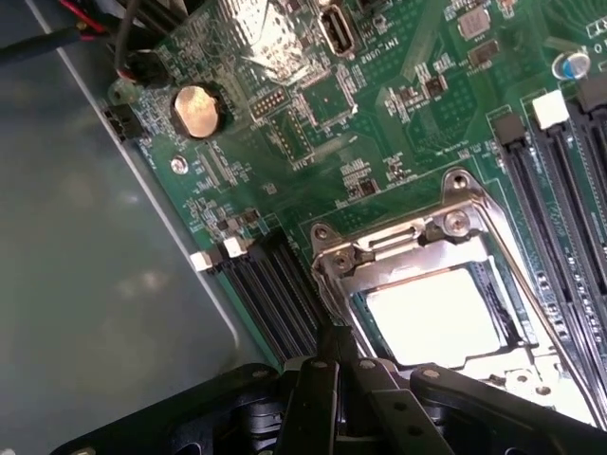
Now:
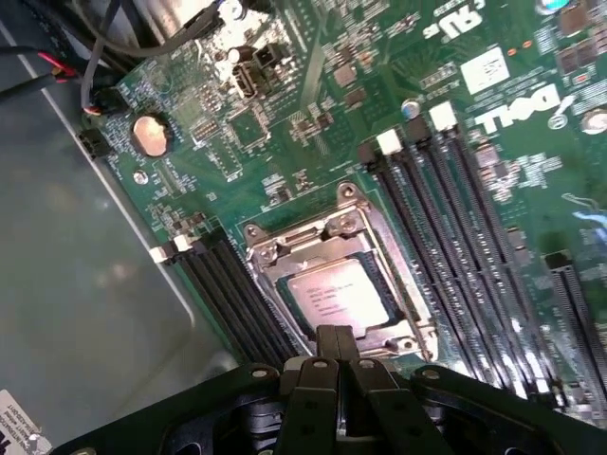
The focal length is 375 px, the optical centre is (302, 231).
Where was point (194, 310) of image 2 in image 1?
[239, 328]
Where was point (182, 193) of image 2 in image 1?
[232, 185]
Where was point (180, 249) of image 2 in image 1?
[231, 255]
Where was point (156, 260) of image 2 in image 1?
[198, 268]
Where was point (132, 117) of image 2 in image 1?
[172, 88]
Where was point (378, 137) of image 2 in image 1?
[532, 105]
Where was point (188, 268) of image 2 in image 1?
[234, 278]
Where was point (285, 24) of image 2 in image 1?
out of view
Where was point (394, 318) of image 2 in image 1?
[505, 346]
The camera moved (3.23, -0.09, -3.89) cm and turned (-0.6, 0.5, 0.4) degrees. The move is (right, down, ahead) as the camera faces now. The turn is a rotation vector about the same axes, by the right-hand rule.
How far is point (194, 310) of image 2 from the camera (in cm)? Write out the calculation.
Same point in image 1: (239, 328)
Lens distortion: small
Corrected for the turn = (239, 328) rotated by (0.6, -0.5, -0.4) degrees = (236, 324)
Parallax in x = 236 − 194 = 42 px
Pixels from centre = 236 − 302 = -66 px
Depth = (focal length × move right − pixels from centre × move ahead) ÷ parallax = (375 × 3.23 − (-66) × (-3.89)) ÷ 42 = (1211.25 − 256.74) ÷ 42 = 954.51 ÷ 42 = 22.7 cm
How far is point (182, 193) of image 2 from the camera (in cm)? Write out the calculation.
Same point in image 1: (232, 185)
Lens distortion: small
Corrected for the turn = (232, 185) rotated by (0.6, -0.5, -0.4) degrees = (228, 181)
Parallax in x = 228 − 182 = 46 px
Pixels from centre = 228 − 302 = -74 px
Depth = (focal length × move right − pixels from centre × move ahead) ÷ parallax = (375 × 3.23 − (-74) × (-3.89)) ÷ 46 = (1211.25 − 287.86) ÷ 46 = 923.39 ÷ 46 = 20.1 cm
